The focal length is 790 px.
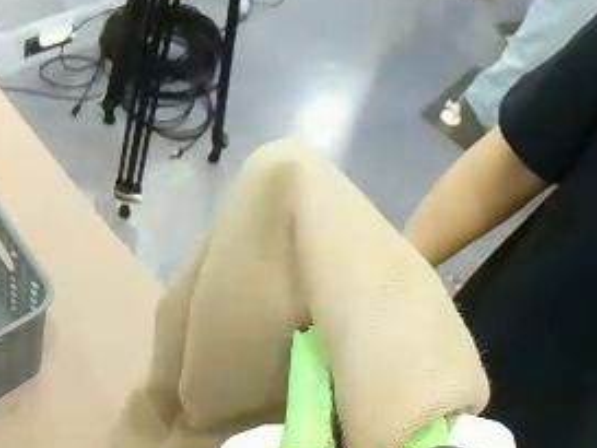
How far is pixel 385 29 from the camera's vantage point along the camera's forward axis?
2579mm

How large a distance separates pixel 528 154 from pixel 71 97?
1.669m

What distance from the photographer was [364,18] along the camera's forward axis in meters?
2.574

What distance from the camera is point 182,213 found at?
1.925 metres

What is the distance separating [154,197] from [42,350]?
1.245 m

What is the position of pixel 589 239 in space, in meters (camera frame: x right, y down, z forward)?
(0.209, 0.012, 0.548)

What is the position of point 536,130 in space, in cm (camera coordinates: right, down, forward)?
(18.2, -7.2, 58.9)

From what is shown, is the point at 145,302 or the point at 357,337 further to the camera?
the point at 145,302

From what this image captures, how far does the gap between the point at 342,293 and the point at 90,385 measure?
2.018ft

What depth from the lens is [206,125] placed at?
6.902 feet

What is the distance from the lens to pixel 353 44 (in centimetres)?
247.6

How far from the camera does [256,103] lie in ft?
7.249

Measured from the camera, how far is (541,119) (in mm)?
584

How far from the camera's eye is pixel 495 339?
635 millimetres

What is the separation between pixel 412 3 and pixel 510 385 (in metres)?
2.291

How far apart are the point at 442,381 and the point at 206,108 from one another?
6.786 ft

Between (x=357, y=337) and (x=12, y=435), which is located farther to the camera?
(x=12, y=435)

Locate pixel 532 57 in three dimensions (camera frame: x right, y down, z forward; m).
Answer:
(0.619, -0.443, 2.023)

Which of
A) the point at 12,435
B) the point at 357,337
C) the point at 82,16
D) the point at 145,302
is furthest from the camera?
the point at 82,16

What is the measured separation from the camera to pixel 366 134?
2248 millimetres

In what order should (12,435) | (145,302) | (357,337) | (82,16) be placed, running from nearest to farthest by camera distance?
(357,337)
(12,435)
(145,302)
(82,16)

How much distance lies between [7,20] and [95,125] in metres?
0.432
